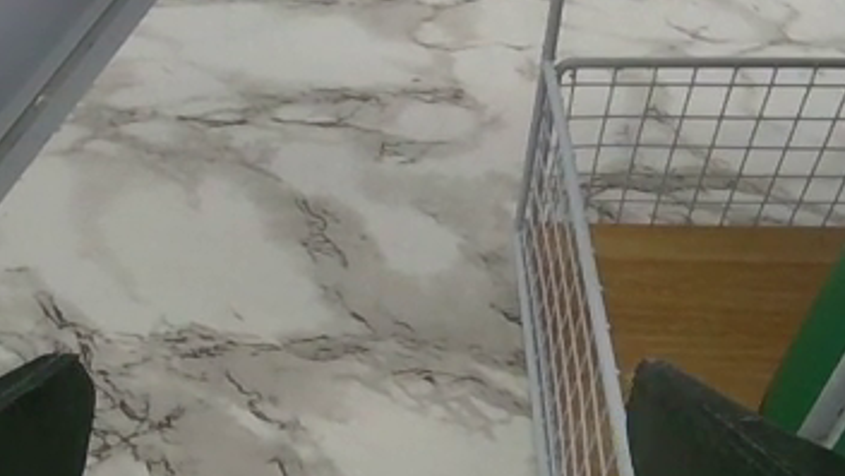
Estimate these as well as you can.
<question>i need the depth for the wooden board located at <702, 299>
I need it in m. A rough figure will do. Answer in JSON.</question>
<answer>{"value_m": 0.33}</answer>
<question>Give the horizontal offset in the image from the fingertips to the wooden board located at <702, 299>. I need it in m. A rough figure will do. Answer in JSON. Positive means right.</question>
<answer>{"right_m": 0.12}</answer>
